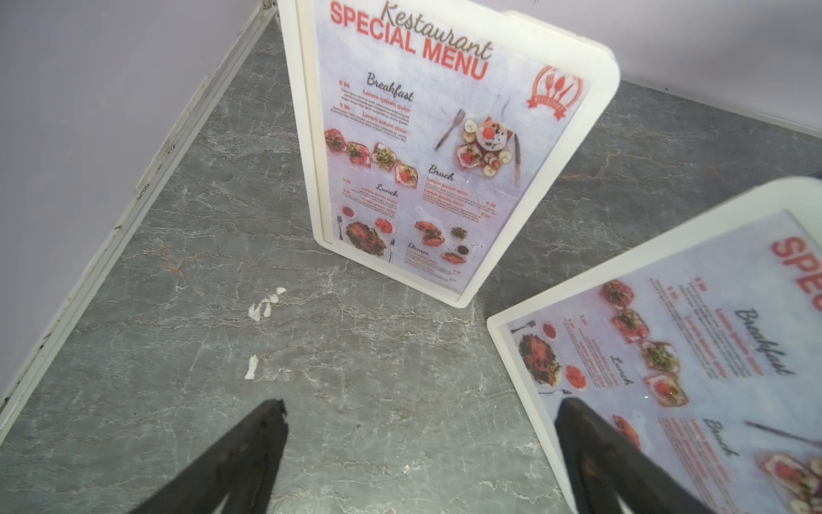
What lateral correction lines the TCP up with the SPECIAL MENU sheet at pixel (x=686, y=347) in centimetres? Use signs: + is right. 14.0
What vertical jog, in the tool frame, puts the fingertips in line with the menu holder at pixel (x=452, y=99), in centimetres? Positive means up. 8.7
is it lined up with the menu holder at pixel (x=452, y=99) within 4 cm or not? No
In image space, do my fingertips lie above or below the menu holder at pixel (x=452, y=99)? Below
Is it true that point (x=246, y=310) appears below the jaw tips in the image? No
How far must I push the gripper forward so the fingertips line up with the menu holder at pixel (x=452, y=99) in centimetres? 10.6
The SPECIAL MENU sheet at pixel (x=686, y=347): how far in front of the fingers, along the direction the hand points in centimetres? 5.0
